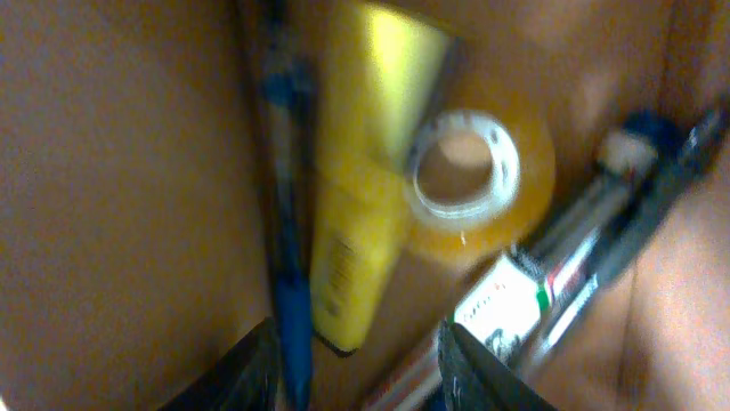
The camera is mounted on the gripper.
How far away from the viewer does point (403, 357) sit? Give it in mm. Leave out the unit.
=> 155
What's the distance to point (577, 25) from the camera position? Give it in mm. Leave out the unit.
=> 110
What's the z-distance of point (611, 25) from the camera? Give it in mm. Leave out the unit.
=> 110
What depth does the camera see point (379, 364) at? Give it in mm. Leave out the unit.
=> 156
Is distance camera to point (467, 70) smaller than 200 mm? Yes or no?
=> yes
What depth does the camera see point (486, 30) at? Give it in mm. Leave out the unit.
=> 113
